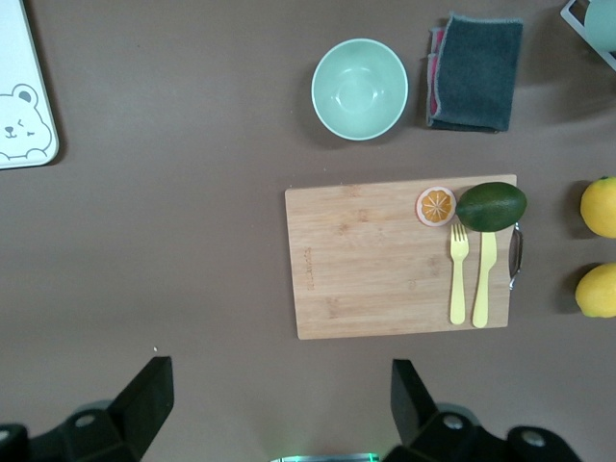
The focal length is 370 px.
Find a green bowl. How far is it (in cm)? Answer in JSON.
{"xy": [360, 82], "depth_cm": 49.4}
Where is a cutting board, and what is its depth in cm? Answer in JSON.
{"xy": [371, 269], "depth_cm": 56.0}
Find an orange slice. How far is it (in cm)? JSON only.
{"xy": [435, 206], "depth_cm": 53.1}
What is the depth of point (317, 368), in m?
0.614
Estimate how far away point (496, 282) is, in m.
0.562
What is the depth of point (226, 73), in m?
0.511
